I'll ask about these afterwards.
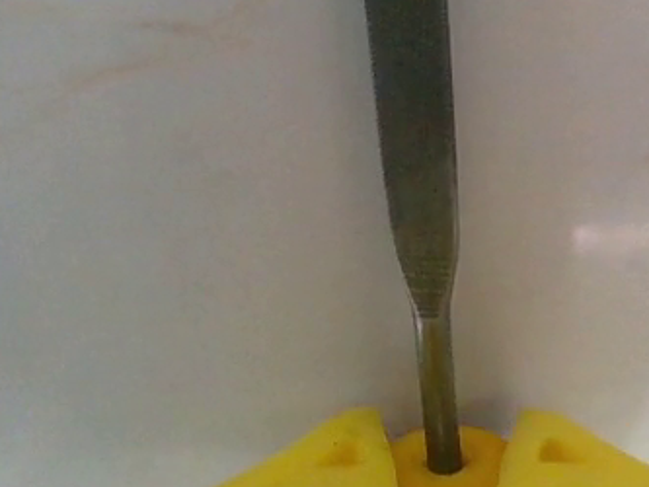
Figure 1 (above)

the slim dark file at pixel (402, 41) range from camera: 69 millimetres
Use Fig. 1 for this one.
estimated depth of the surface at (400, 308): 89 millimetres
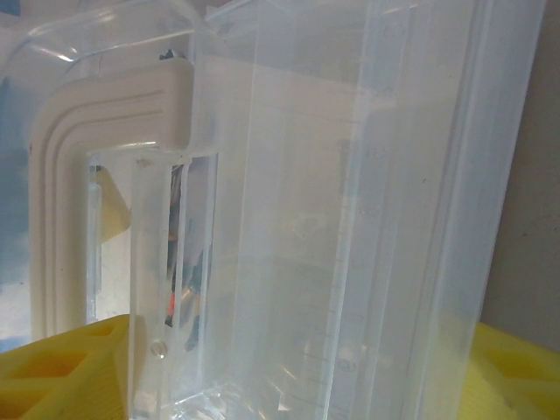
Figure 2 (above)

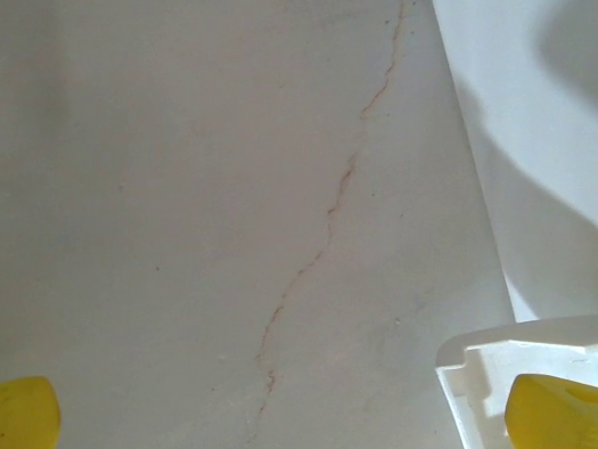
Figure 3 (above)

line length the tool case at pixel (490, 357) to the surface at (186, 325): 83 millimetres
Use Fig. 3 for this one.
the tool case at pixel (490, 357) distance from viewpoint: 124 millimetres
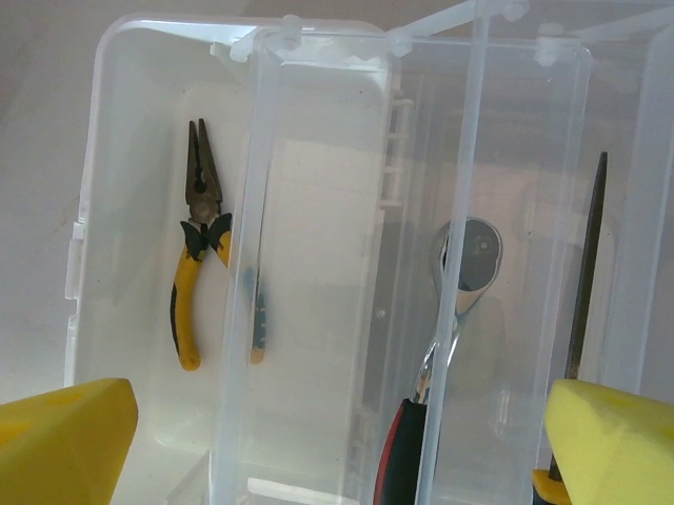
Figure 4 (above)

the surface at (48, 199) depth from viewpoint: 292 millimetres
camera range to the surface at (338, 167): 260 millimetres
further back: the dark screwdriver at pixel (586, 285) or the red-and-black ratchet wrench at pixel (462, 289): the red-and-black ratchet wrench
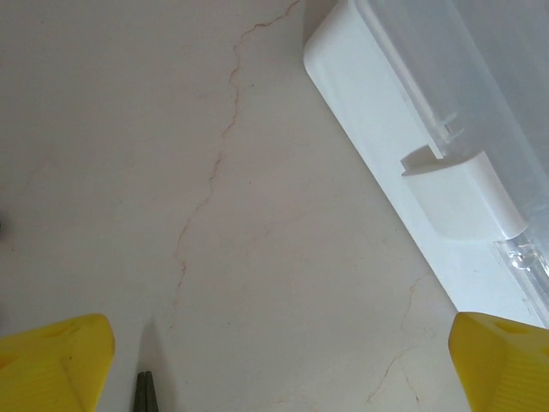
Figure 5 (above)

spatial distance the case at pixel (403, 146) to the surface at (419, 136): 15 millimetres
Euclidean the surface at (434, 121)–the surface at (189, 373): 183 millimetres
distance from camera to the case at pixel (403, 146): 195 millimetres
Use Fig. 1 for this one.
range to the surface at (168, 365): 94 millimetres
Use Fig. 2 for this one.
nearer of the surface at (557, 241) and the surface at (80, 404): the surface at (80, 404)
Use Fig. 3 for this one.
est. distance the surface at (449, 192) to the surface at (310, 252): 49 millimetres
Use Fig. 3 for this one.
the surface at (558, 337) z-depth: 114 millimetres
